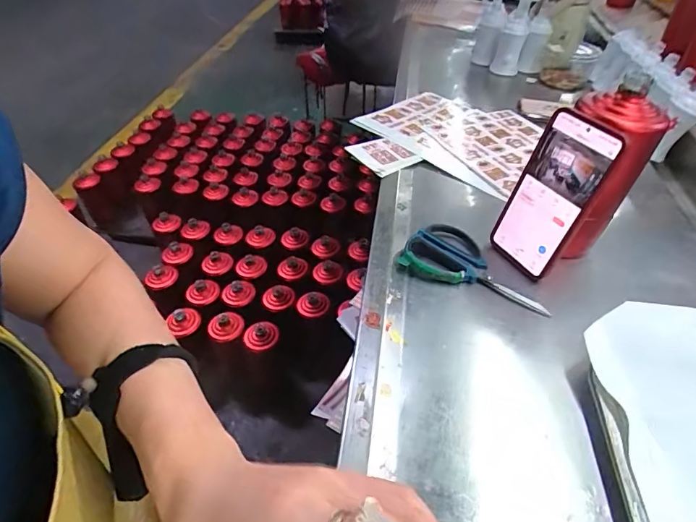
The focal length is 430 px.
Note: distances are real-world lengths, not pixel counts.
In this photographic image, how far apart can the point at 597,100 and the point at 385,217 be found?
0.851 feet

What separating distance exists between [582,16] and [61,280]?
1.171 metres

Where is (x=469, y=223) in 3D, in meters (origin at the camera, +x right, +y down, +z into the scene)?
(0.187, -0.057, 0.664)

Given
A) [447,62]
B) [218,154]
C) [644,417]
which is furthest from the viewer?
[218,154]

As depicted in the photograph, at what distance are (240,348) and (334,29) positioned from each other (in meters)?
1.097

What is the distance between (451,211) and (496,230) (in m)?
0.163

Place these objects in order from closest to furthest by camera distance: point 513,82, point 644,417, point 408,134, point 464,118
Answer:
point 644,417 < point 408,134 < point 464,118 < point 513,82

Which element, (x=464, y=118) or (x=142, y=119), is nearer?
(x=464, y=118)

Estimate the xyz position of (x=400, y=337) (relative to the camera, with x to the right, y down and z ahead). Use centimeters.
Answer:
(5.1, 7.4, 42.2)

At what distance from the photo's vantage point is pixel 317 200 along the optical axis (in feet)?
4.332

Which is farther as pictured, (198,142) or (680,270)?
(198,142)

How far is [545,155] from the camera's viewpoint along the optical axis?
0.454 meters

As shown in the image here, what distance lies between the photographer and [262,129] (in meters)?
1.582

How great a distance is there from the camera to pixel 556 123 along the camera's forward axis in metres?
0.437

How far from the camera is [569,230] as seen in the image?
0.439m

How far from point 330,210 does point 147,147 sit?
0.753 meters

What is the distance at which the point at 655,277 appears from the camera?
49.9cm

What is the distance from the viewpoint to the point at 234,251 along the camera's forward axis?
117.2cm

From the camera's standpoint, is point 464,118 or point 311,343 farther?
point 311,343

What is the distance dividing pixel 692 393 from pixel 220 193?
1.218 meters

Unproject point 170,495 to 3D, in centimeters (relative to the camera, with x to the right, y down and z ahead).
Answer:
(-9.0, 11.9, 22.0)

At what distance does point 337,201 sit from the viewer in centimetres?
131.3

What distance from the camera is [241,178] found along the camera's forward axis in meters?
1.397
